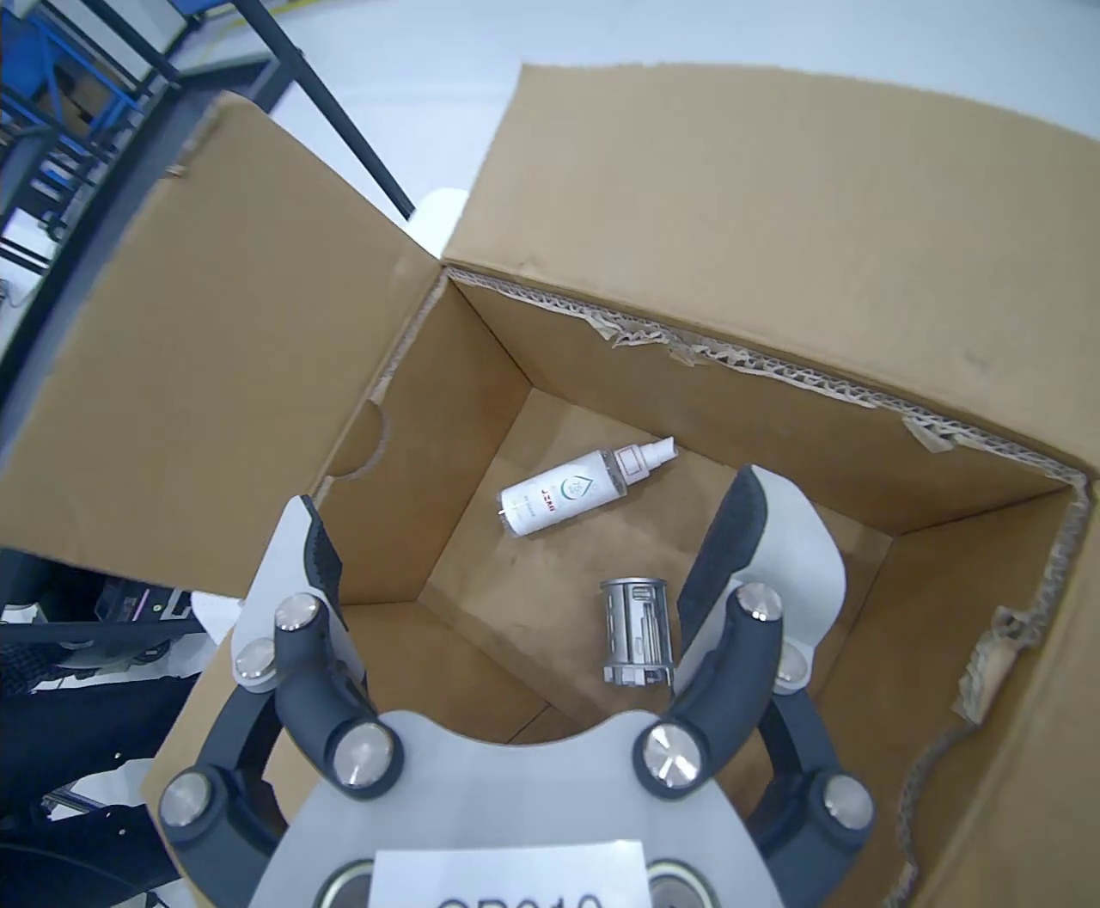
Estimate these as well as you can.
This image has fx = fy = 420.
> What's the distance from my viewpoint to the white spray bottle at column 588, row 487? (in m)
0.301 meters
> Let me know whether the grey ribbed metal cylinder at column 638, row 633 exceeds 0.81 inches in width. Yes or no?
yes
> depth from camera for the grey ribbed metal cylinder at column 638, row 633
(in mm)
255 millimeters
